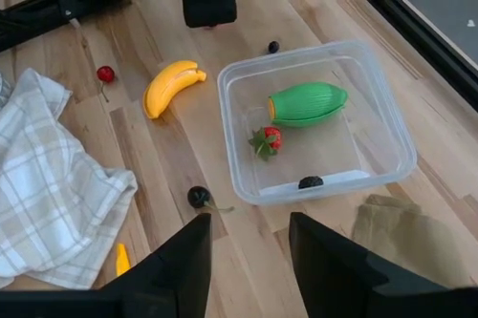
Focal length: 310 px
Question: Suppose something hits the strawberry seen at (267, 140) on the side opposite the tupperware. Does the strawberry seen at (267, 140) move right or left in the image?
(A) right
(B) left
Answer: (A) right

Question: If the robot pushed the tupperware sideways toward the strawberry seen at (267, 140), would it push to the right or left, as seen by the camera?
(A) right
(B) left
Answer: (B) left

